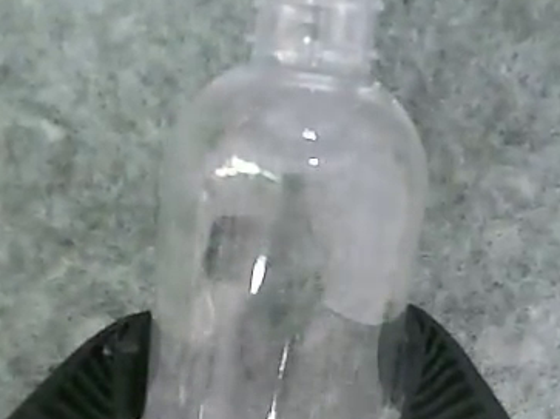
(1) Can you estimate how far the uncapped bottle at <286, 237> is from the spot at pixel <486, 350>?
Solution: Roughly 56 mm.
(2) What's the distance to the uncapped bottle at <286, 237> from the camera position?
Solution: It's 121 mm away.
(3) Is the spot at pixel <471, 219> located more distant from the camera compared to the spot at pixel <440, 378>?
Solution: Yes.
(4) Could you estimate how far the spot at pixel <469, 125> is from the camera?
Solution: I'd estimate 135 mm.
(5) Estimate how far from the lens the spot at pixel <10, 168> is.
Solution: 122 mm from the camera.
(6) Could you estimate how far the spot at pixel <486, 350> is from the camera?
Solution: 146 mm, roughly.
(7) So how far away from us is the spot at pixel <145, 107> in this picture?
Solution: 123 mm, roughly.
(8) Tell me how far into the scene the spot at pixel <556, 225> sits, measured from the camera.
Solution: Depth: 143 mm.
